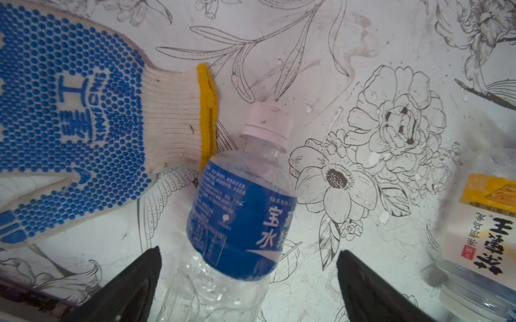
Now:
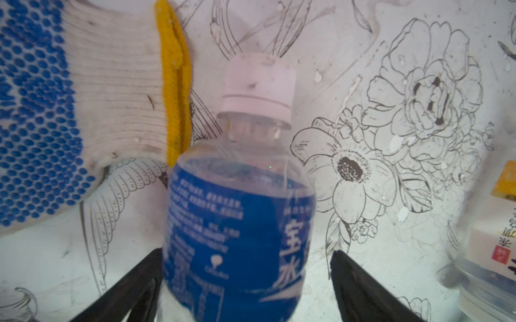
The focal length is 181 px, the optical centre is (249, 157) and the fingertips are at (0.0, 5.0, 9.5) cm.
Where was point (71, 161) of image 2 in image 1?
[136, 169]
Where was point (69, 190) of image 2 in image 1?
[133, 189]
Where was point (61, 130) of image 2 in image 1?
[134, 147]
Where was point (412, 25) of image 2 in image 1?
[380, 70]
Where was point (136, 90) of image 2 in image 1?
[182, 122]
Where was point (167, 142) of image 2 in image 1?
[201, 156]
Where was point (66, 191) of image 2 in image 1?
[131, 189]
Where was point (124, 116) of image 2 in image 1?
[173, 138]
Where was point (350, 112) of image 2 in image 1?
[334, 135]
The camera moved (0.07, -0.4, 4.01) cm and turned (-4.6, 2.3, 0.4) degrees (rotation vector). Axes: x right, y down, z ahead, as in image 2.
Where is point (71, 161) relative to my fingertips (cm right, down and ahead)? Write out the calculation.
In image 1: (136, 169)
Lens distortion: small
With the camera's turn undone = (136, 169) rotated by (4.6, -2.3, -0.4) degrees = (126, 155)
Parallax in x = 126 - 71 = 55 px
Pixels from centre = 126 - 249 = -123 px
Depth = (focal length · move right - pixels from centre · move ahead) / parallax = (181 · 0.07 - (-123) · 4.01) / 55 = (12.67 - (-493.23)) / 55 = 505.9 / 55 = 9.2 cm
Right of the camera = (x - centre x) · depth / focal length = (71 - 249) · 9.2 / 181 = -9.0 cm
Down from the camera = (y - centre y) · depth / focal length = (161 - 157) · 9.2 / 181 = 0.2 cm
From the fingertips = (right, down, depth) - fingertips = (-9.0, 0.2, 9.2) - (0.0, 5.0, 9.5) = (-9.0, -4.8, -0.3) cm
Between the fingers? no
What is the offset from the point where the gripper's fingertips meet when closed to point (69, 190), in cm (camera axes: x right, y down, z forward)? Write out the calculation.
In image 1: (133, 189)
Lens distortion: small
With the camera's turn undone = (133, 189) rotated by (4.6, -2.3, -0.4) degrees = (124, 176)
Parallax in x = 124 - 69 = 55 px
Pixels from centre = 124 - 249 = -125 px
Depth = (focal length · move right - pixels from centre · move ahead) / parallax = (181 · 0.07 - (-125) · 4.01) / 55 = (12.67 - (-501.25)) / 55 = 513.92 / 55 = 9.3 cm
Right of the camera = (x - centre x) · depth / focal length = (69 - 249) · 9.3 / 181 = -9.2 cm
Down from the camera = (y - centre y) · depth / focal length = (190 - 157) · 9.3 / 181 = 1.7 cm
From the fingertips = (right, down, depth) - fingertips = (-9.2, 1.7, 9.3) - (0.0, 5.0, 9.5) = (-9.2, -3.3, -0.2) cm
Between the fingers? no
